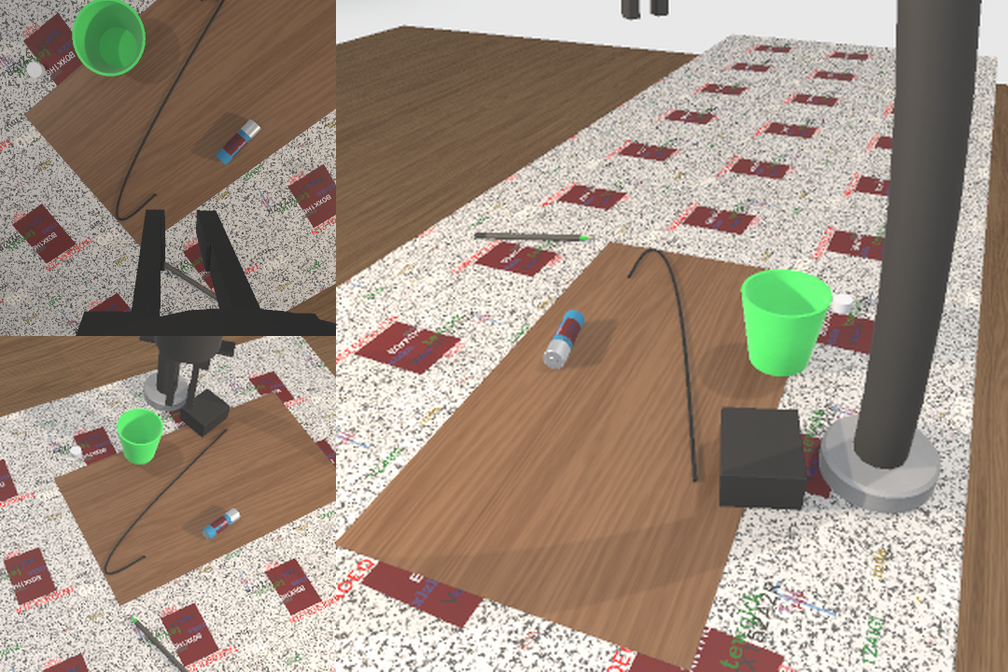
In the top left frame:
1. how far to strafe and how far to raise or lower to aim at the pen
right by 3.6 cm; down by 23.2 cm
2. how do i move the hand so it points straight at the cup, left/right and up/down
left by 8.0 cm; up by 13.5 cm
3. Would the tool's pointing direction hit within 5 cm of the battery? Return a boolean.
false
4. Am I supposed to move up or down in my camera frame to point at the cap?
up
